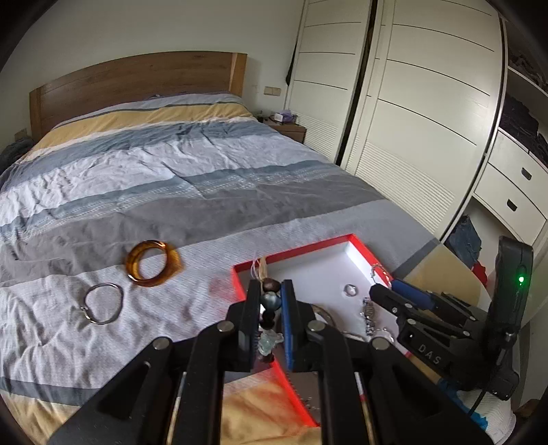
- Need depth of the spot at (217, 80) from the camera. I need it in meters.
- Its depth is about 1.307 meters.
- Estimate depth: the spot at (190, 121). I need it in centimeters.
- Maybe 99.1 centimeters.
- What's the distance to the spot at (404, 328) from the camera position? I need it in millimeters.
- Approximately 112 millimeters.
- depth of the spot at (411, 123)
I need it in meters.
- Depth: 0.872 meters.
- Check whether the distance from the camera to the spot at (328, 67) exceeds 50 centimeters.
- yes
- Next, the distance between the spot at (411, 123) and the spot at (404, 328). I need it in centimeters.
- It's about 123.0 centimeters.
